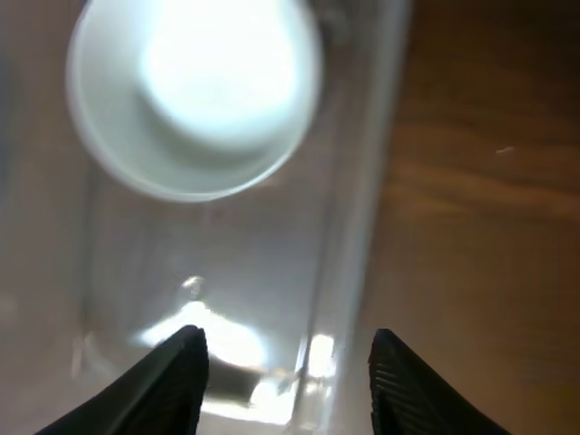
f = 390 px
**Question:** Looking at this photo, what's the depth of the spot at pixel (337, 25) in inches?
**Answer:** 9.3 in.

**Question:** farther from camera: the spot at pixel (161, 366) or the white bowl at (195, 98)?
**Answer:** The white bowl at (195, 98).

**Question:** In the actual world, the white bowl at (195, 98) is how far from the spot at pixel (337, 25) in inches?
**Answer:** 3.9 in.

**Question:** Checking: how far is the spot at pixel (29, 117) from my camera right now in inches?
**Answer:** 10.2 in.

**Question:** Please tell me the depth of the spot at pixel (528, 218) as seen from the camera. I need it in inches.
**Answer:** 9.5 in.

**Question:** Estimate how far from the lens the spot at pixel (360, 320) is. I need it in inches.
**Answer:** 10.0 in.

